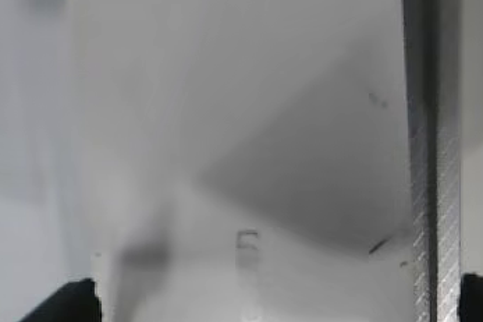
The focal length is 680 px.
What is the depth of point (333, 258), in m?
0.125
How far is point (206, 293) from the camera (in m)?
0.127
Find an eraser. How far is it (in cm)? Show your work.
Position in the image: (254, 219)
Edges: (101, 257), (411, 222)
Span in the image = √((411 - 101)² + (257 - 222)²) = 312 px
Real span ≈ 5.8 cm
Depth = focal length × real span / span in the image = 680 × 5.8 / 312 = 12.6 cm
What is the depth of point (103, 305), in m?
0.129
